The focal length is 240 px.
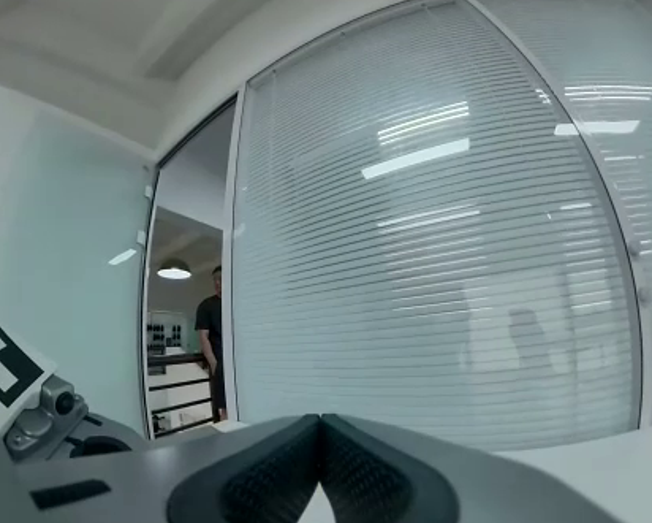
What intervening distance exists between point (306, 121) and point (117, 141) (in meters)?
1.458

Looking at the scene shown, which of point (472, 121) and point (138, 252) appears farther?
point (138, 252)

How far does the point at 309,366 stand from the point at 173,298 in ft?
9.997

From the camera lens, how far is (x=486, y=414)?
0.377m

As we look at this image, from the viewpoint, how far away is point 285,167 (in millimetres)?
808

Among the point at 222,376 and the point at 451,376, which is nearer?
the point at 451,376

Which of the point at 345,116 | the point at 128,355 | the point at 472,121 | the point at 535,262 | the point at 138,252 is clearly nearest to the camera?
the point at 535,262

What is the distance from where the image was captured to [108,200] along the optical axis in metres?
1.178

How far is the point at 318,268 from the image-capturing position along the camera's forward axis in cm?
64.8

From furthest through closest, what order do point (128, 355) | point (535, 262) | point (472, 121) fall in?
point (128, 355) > point (472, 121) > point (535, 262)

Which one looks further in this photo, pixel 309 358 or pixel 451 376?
pixel 309 358

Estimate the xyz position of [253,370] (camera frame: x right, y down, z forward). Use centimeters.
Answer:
(-22.2, 32.8, 66.0)

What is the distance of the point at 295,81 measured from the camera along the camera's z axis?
3.067 ft

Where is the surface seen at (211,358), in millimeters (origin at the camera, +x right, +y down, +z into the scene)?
(-912, 748, 1660)

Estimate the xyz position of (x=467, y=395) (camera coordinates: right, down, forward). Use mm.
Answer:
(301, 269, 408)

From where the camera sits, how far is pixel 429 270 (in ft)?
1.697

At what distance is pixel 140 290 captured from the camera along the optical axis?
123.1cm

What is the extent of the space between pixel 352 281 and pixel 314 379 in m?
0.276

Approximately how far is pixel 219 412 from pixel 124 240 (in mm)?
1481

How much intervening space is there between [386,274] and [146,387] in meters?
1.496

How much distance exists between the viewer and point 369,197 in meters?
0.633

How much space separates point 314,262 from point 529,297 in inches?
20.54

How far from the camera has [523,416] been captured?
0.341m
